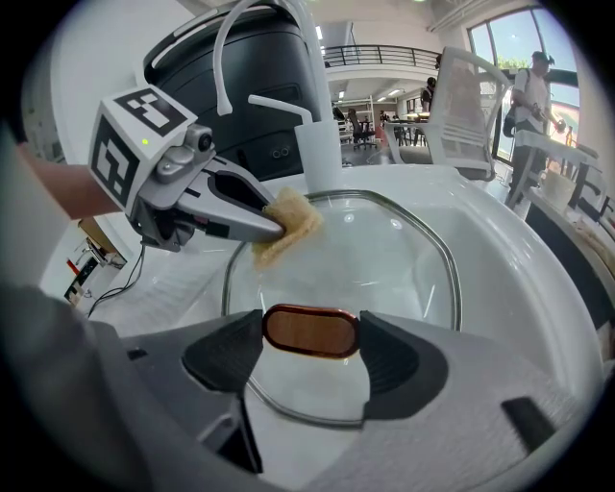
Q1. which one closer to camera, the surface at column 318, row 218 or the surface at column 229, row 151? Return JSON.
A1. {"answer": "surface at column 318, row 218"}

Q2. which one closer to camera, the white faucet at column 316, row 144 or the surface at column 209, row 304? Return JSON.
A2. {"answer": "white faucet at column 316, row 144"}

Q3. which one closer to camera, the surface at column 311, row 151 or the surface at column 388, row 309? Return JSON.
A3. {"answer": "surface at column 311, row 151"}

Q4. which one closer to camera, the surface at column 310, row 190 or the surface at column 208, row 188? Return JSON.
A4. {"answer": "surface at column 208, row 188"}

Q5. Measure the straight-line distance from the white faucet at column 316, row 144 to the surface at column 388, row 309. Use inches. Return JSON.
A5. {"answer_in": 11.1}

